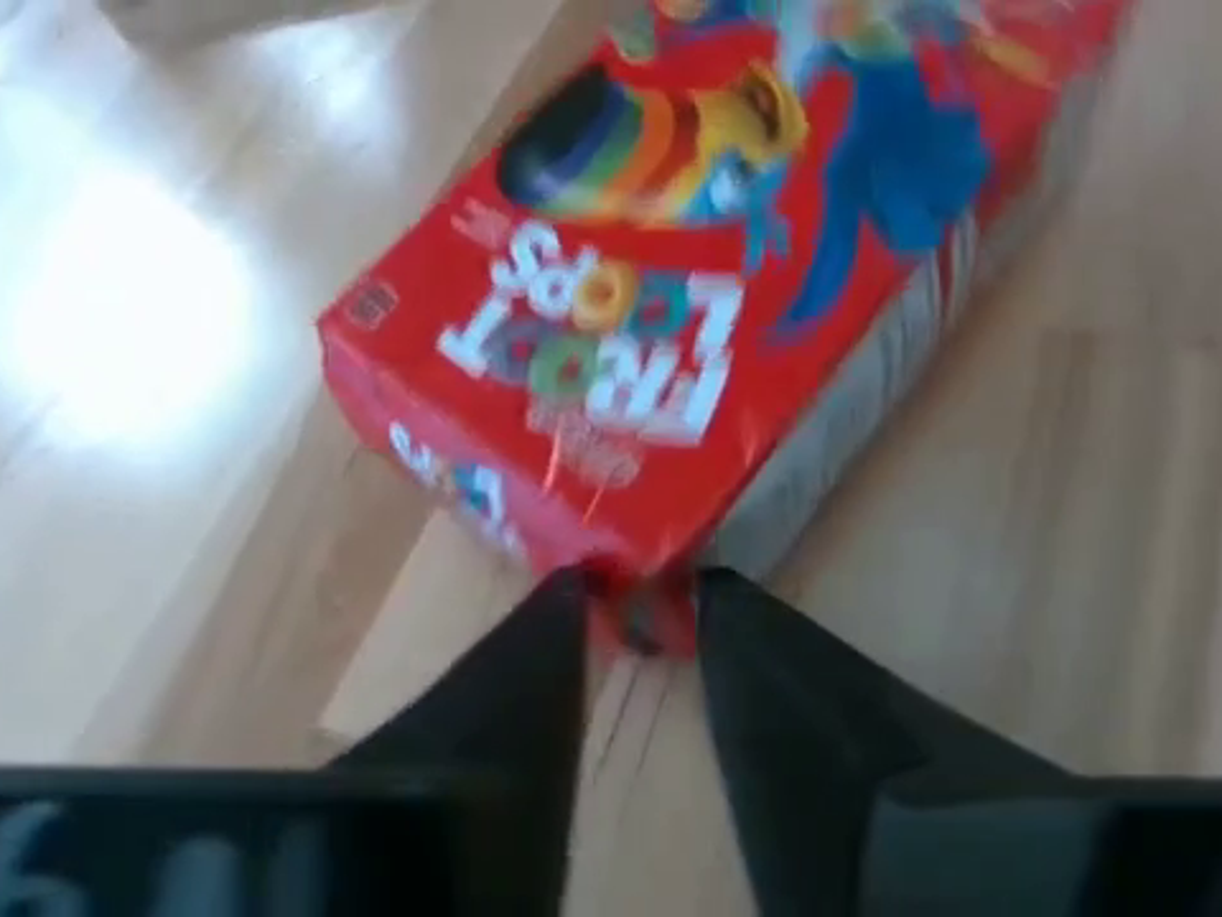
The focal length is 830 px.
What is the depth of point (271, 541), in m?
0.161
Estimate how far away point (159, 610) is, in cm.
15.9
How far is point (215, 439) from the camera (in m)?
0.177
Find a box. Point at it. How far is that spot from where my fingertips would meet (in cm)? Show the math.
Where the fingertips would meet: at (655, 610), depth ~ 11.0 cm
Box: at (632, 342), depth ~ 11.5 cm
Ahead = object depth - fingertip depth = 11.5 - 11.0 = 0.5 cm
Right of the fingertips ~ -0.3 cm
Down from the fingertips ~ -3.6 cm
Total distance = sqrt(ahead**2 + right**2 + down**2) = sqrt(0.5**2 + (-0.3)**2 + (-3.6)**2) = 3.6 cm
